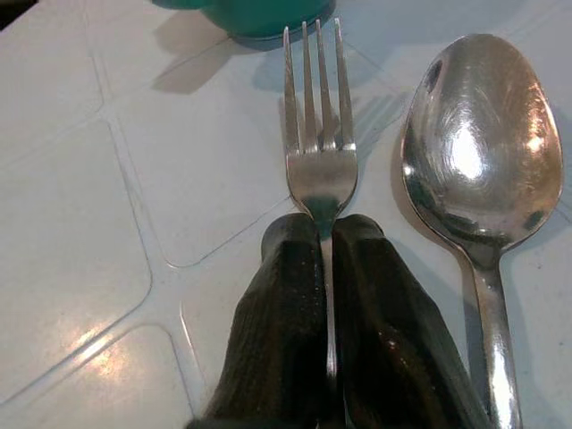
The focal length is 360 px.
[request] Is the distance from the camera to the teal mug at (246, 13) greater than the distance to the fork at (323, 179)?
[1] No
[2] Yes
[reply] 2
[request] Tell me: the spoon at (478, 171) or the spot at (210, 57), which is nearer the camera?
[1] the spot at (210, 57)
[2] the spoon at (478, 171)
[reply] 2
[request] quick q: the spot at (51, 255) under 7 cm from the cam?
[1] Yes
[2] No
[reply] 2
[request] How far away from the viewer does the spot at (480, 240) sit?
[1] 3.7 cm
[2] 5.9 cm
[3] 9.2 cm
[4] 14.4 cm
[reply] 3
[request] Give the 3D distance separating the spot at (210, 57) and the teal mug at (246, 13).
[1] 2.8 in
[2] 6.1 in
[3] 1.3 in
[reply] 3
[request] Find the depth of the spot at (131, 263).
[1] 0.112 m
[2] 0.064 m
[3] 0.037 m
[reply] 1
